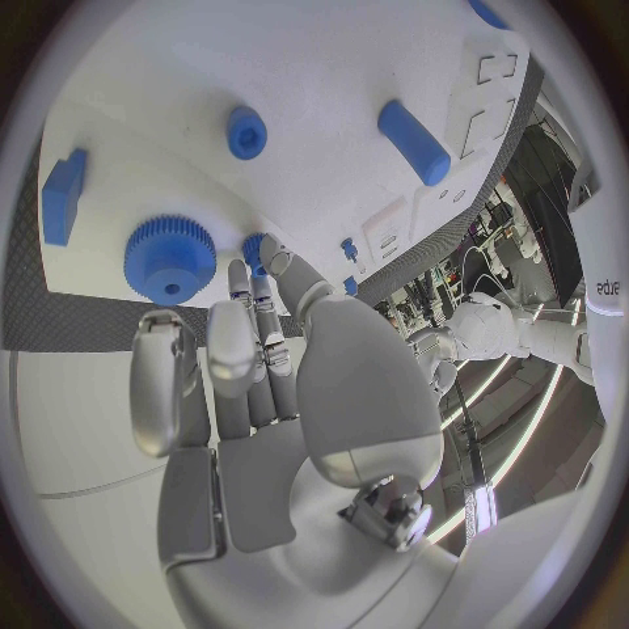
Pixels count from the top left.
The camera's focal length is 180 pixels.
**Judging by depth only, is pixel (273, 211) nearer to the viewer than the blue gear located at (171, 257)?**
Nope.

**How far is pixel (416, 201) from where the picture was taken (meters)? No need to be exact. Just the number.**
0.16

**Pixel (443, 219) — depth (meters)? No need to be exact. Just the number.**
0.23

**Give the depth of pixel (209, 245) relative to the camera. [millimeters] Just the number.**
97

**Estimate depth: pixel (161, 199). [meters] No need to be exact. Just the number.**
0.07

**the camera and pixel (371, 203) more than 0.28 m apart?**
Nope.

